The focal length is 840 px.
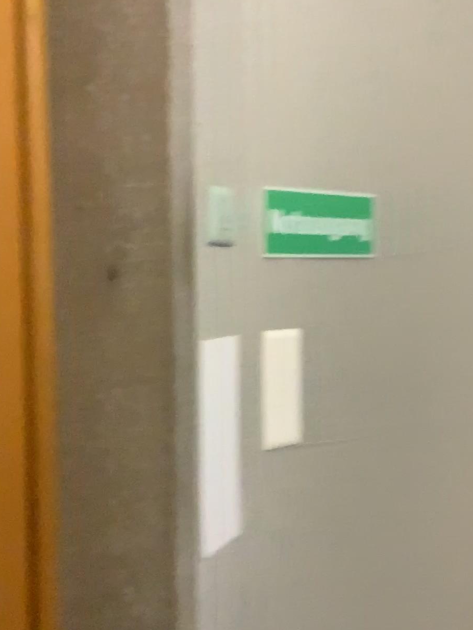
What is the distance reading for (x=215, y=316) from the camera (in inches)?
52.0

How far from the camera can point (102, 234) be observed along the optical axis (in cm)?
109

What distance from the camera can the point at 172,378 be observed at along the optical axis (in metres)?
1.09

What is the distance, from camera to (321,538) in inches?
61.8

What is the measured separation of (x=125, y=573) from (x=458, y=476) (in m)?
0.93

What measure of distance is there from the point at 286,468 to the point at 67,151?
681 millimetres

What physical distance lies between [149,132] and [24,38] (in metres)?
0.20

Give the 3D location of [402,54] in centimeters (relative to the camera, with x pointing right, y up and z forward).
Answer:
(33, 52, 167)

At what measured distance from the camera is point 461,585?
1.84 meters

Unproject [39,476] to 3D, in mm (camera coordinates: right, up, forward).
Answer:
(-262, -215, 1118)

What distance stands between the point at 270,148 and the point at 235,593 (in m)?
0.75

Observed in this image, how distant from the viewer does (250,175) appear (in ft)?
4.58

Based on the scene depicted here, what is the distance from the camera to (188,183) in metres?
1.08

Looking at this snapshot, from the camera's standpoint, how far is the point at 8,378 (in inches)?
42.5

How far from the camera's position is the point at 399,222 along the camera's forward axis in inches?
66.1

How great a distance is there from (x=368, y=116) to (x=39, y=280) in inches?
31.2

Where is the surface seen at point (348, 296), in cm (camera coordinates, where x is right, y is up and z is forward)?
(21, 4, 160)
